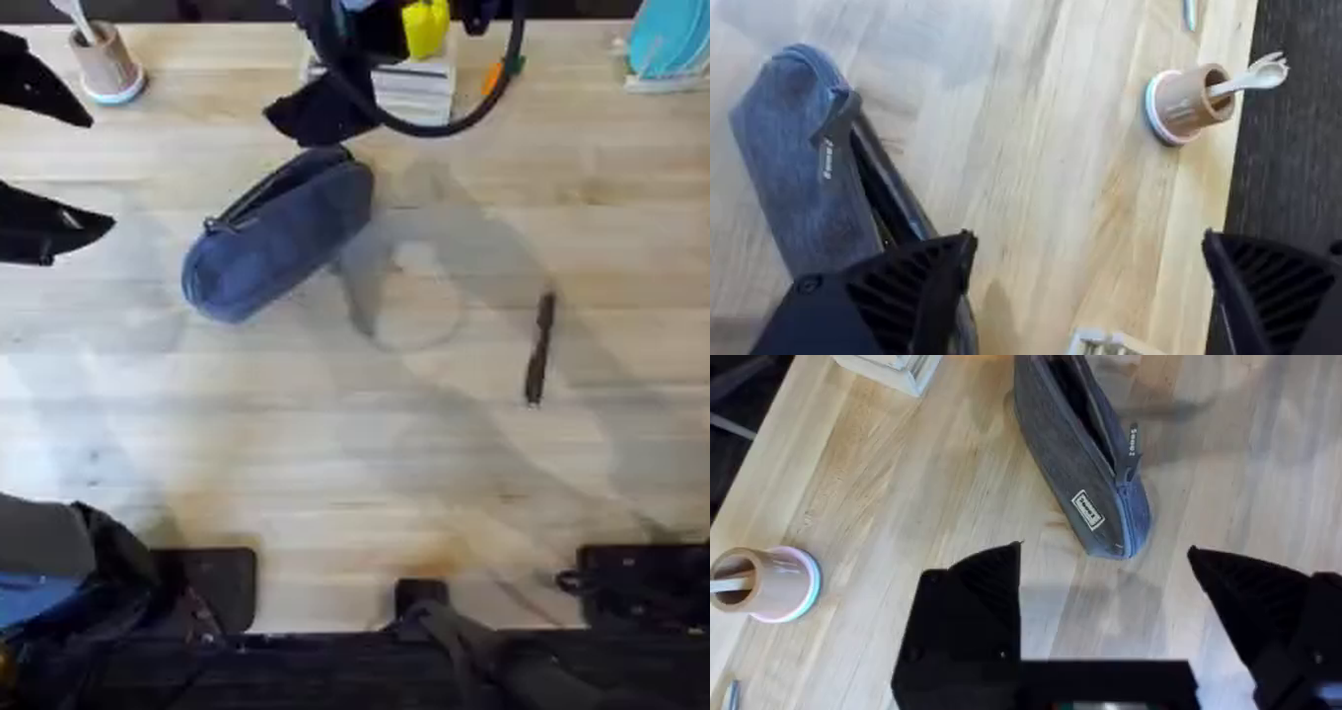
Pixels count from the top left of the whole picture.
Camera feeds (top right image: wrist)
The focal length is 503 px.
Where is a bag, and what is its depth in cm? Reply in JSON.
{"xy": [803, 168], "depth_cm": 27.5}
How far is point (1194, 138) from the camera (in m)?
0.55
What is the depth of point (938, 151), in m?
0.40
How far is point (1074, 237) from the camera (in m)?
0.46
